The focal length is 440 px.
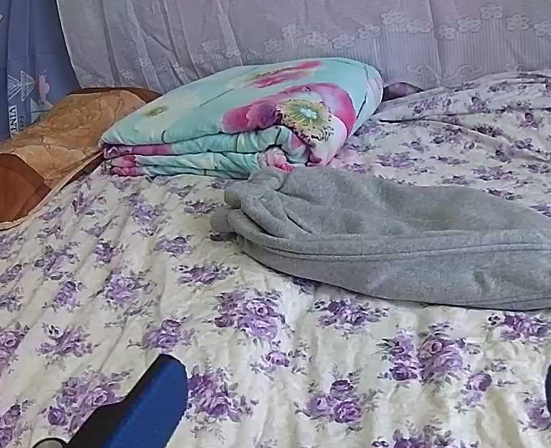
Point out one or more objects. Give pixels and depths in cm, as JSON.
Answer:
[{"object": "folded flowered quilt", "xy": [243, 119], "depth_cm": 66.0}, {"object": "brown pillow", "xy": [30, 155], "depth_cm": 71.9}]

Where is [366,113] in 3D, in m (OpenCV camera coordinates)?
(0.171, -0.215, 0.818)

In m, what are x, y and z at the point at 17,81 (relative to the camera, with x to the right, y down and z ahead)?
(-0.950, -0.499, 1.315)

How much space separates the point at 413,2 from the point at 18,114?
1331mm

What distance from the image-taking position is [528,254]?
35.1cm

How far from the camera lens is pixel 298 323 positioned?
0.39 metres

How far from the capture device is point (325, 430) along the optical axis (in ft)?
0.89

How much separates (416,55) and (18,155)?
0.84 meters

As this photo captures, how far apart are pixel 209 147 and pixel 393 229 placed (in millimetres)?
362

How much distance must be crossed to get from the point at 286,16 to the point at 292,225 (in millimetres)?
684

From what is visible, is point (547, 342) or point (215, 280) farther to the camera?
point (215, 280)

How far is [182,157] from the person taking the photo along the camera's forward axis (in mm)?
720

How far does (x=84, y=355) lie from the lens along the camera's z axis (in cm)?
34.1

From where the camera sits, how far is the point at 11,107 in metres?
1.34

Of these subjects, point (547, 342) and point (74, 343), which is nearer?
point (547, 342)

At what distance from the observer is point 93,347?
35.3 centimetres

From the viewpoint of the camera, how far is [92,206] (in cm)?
63.9

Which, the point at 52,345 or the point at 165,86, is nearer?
the point at 52,345
